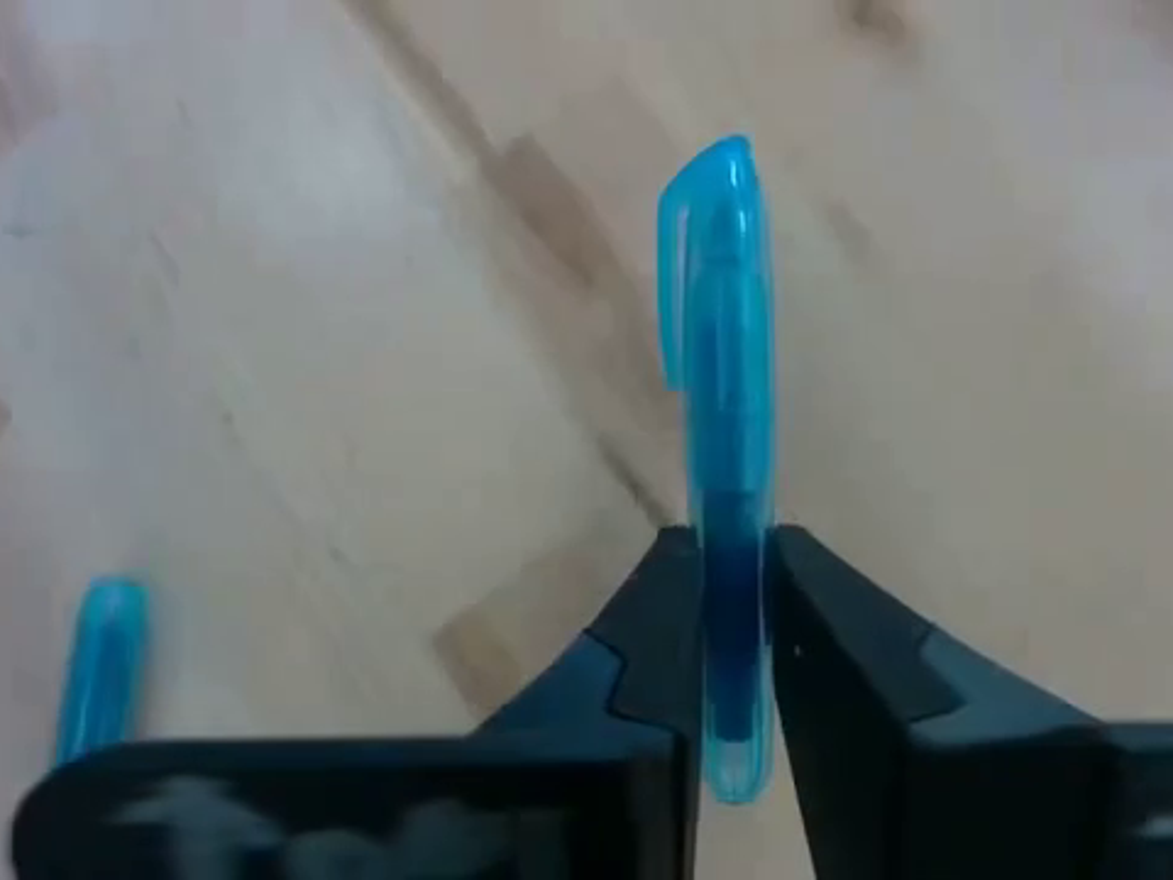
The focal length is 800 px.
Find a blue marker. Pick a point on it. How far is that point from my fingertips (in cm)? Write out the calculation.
Where the fingertips would meet: pixel (749, 570), depth ≈ 10.9 cm
Blue marker: pixel (108, 631), depth ≈ 13.6 cm
Forward = object depth - fingertip depth = 13.6 - 10.9 = 2.7 cm
Right of the fingertips ≈ -10.7 cm
Down from the fingertips ≈ 1.5 cm
Total distance = √(forward² + right² + down²) = √(2.7² + (-10.7)² + 1.5²) = 11.1 cm
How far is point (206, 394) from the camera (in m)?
0.14
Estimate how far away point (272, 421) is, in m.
0.14
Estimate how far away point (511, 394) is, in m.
0.14
